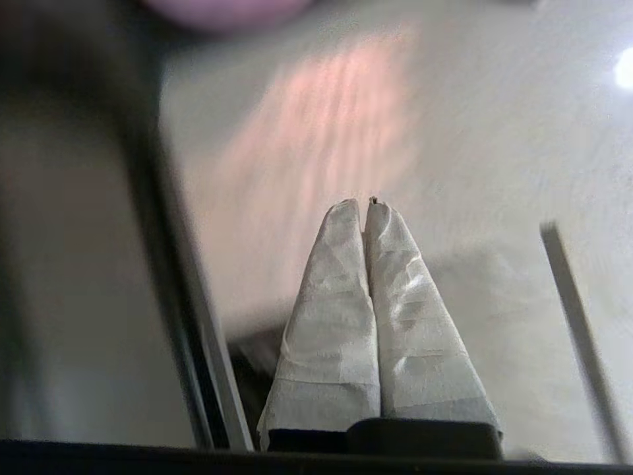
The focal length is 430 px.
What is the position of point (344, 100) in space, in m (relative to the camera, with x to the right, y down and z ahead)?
(0.025, -0.127, 0.396)

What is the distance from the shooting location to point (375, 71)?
1.300 ft

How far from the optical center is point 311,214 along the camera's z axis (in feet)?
1.305

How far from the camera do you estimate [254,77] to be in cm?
39.3

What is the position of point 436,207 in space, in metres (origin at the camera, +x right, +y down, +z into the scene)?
(0.113, -0.028, 0.401)

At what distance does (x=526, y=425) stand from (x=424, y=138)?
0.995 feet

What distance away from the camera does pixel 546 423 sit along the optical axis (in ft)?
1.389

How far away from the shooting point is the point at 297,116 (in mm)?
396

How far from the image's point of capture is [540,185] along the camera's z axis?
15.87 inches

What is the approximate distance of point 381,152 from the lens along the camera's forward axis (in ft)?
1.308

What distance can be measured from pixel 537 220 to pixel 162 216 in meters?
0.355

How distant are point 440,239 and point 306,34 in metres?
0.228

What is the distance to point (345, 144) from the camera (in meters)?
0.398

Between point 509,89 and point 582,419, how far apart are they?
0.333m

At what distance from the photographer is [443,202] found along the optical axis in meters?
0.401

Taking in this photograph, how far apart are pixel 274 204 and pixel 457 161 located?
176 millimetres

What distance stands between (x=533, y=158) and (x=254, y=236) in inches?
10.81

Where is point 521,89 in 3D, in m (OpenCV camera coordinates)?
(0.194, -0.140, 0.400)
